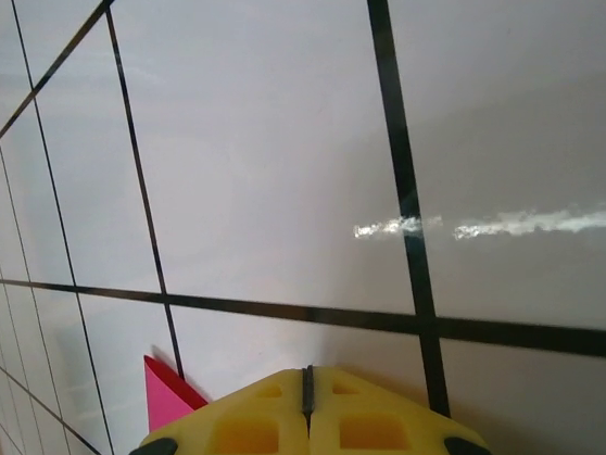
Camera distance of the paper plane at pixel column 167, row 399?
0.15 m

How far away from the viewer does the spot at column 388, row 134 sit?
0.08 m

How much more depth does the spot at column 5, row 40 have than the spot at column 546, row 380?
0.16 m

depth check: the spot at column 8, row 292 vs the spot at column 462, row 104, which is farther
The spot at column 8, row 292

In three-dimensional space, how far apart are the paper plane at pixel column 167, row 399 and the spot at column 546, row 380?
0.13 m

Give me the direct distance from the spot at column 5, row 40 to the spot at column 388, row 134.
0.25 m

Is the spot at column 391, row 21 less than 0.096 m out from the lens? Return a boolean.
True

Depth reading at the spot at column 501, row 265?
0.07 m

